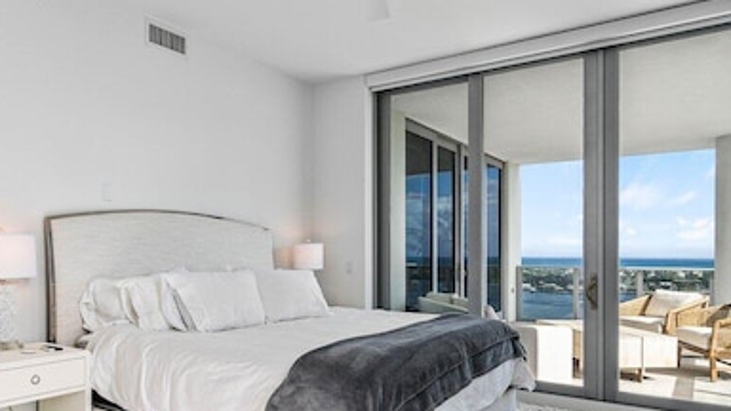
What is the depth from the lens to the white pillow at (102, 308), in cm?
342.6
